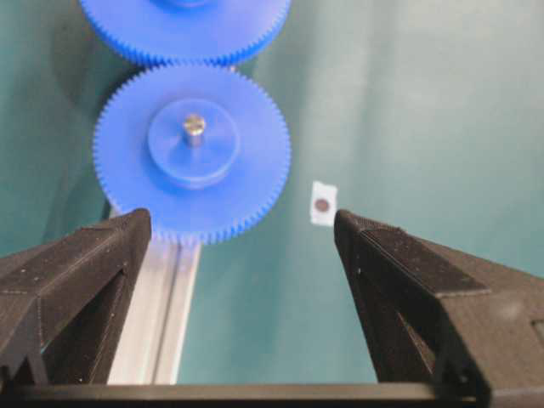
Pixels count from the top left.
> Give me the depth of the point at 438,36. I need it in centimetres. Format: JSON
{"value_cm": 47.3}
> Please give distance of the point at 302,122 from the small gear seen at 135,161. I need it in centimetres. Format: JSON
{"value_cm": 14.6}
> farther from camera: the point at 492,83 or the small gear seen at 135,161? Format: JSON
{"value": "point at 492,83"}
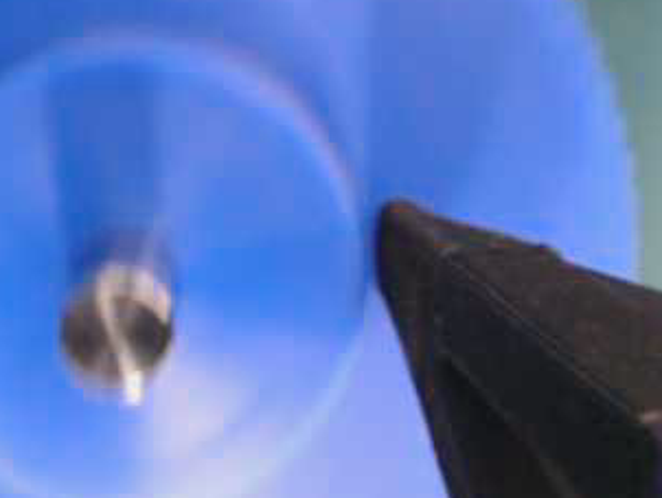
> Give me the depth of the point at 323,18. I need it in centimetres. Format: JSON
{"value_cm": 15.0}
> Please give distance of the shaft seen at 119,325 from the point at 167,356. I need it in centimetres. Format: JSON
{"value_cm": 0.7}
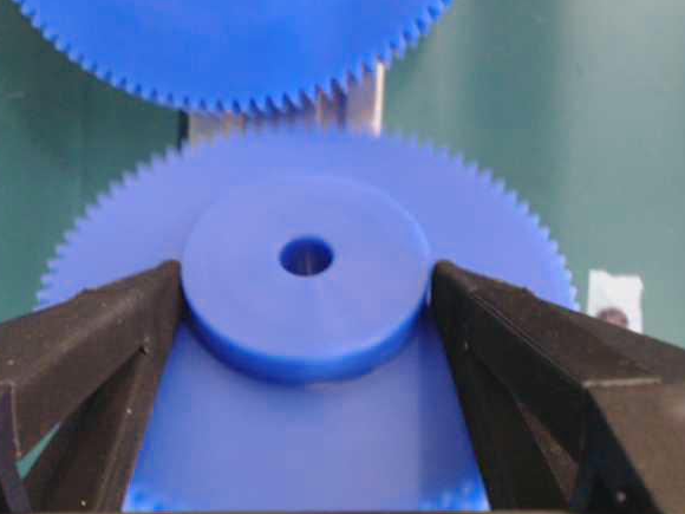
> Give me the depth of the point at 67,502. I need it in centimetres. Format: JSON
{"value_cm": 11.8}
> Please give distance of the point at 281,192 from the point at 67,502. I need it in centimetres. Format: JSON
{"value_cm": 7.9}
